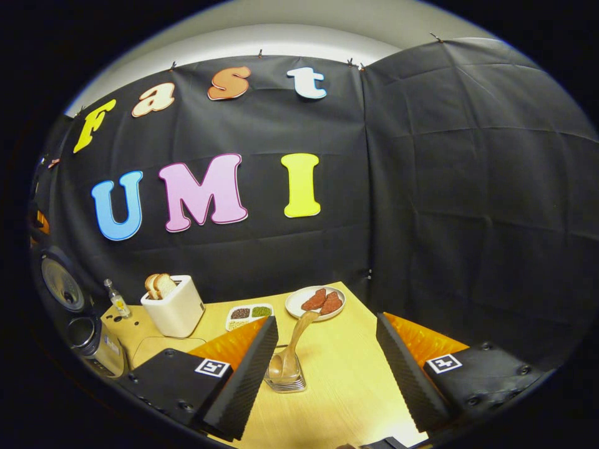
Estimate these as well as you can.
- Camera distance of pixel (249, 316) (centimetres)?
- approx. 57.7 cm
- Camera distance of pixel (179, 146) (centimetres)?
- approx. 67.7 cm
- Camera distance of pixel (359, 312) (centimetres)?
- approx. 53.1 cm
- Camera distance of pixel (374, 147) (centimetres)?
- approx. 93.1 cm
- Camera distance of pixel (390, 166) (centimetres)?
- approx. 85.1 cm
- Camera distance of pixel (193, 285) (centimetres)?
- approx. 61.6 cm
